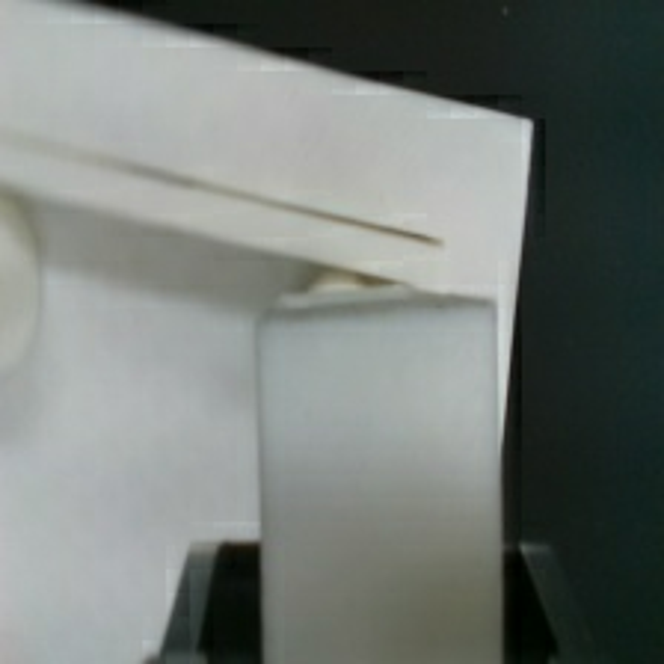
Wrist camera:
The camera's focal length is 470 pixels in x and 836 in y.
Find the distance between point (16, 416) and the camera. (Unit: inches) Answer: 6.1 inches.
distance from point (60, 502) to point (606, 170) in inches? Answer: 7.4 inches.
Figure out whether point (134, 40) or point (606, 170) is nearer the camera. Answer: Point (134, 40).
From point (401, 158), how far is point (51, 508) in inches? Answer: 5.2 inches.
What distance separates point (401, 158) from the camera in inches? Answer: 4.8 inches.
